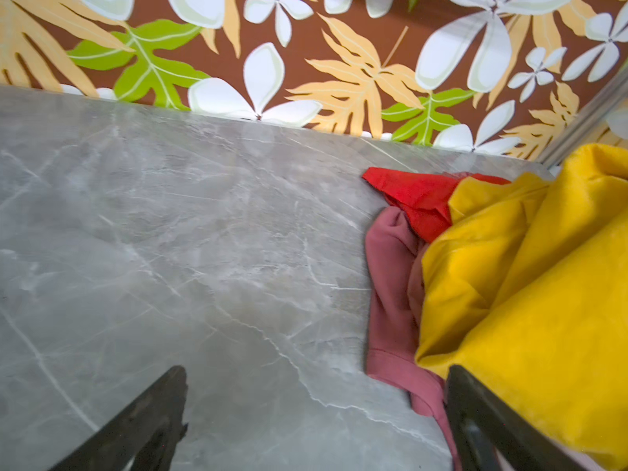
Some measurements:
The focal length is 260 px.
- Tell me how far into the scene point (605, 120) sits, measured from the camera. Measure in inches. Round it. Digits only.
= 23
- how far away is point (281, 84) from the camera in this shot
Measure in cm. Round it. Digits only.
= 45
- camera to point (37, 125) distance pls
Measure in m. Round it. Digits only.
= 0.33
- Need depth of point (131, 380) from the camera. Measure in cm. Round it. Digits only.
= 20
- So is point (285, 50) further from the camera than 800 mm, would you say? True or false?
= False
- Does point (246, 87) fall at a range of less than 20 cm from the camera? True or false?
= False
